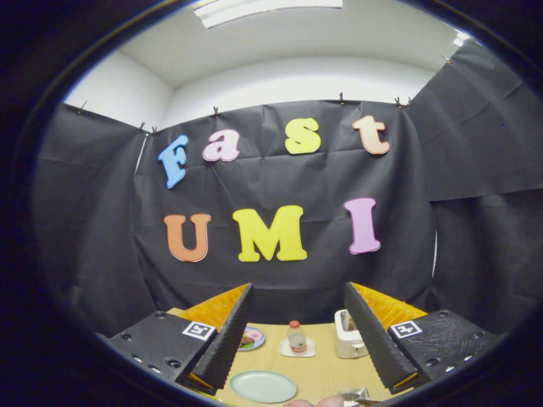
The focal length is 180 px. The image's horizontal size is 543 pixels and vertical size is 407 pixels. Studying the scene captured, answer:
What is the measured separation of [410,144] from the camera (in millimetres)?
740

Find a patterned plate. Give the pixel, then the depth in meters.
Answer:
(251, 338), 0.562 meters

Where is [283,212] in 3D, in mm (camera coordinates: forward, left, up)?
(861, -54, -47)

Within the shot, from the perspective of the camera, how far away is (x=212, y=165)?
3.187 ft

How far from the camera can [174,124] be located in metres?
1.167

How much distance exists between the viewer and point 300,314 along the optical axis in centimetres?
74.9

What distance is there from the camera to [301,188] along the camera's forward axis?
867 millimetres

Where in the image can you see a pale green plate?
[263, 386]

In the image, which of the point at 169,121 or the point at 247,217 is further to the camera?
the point at 169,121

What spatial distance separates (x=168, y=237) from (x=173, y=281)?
1.019 feet

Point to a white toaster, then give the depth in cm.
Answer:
(348, 334), 36.8 cm

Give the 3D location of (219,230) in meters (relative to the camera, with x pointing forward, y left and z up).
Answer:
(0.897, 0.270, -0.154)

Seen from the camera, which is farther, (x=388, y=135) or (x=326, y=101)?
(x=326, y=101)

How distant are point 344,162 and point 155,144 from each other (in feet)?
4.239

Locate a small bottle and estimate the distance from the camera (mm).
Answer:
[296,337], 402 mm

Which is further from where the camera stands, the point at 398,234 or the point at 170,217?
the point at 170,217

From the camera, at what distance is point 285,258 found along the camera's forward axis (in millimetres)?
821

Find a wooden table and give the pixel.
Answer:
(324, 370)

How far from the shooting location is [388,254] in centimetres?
71.7

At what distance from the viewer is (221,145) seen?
986 mm

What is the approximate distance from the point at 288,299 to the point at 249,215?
51.7 cm

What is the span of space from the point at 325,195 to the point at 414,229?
499 millimetres
